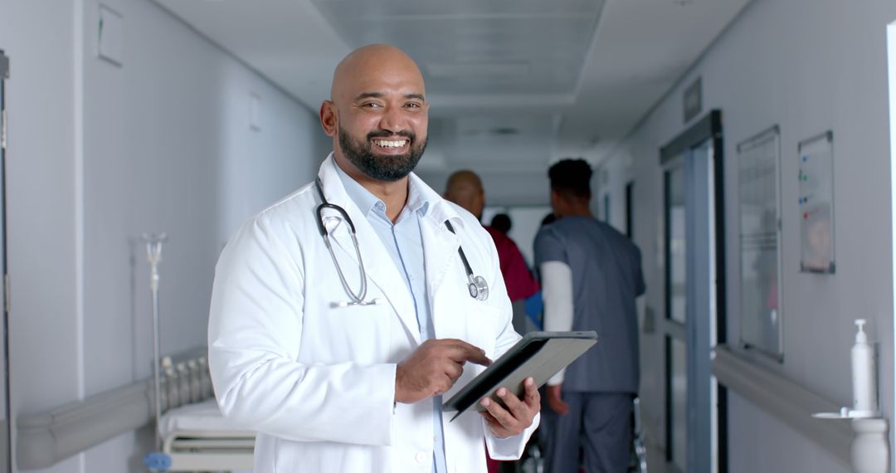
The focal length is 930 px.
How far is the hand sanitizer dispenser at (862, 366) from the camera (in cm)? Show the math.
Opposite edges: (863, 318), (867, 415)
Actual span ≈ 26.1 cm
Span in the image = √((867 - 863)² + (415 - 318)²) = 97 px
Depth = focal length × actual span / span in the image = 930 × 26.1 / 97 = 250.2 cm
